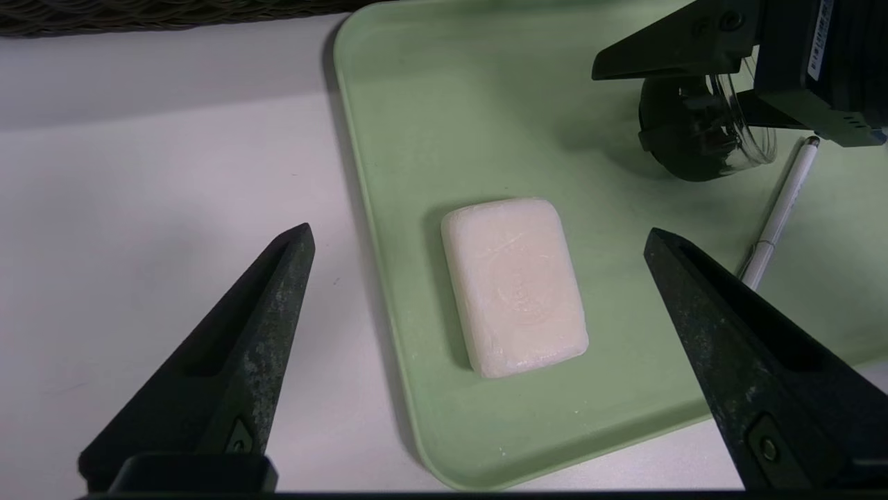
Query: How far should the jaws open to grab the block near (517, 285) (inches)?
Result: roughly 2.5 inches
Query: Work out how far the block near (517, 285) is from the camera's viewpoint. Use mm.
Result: roughly 221 millimeters
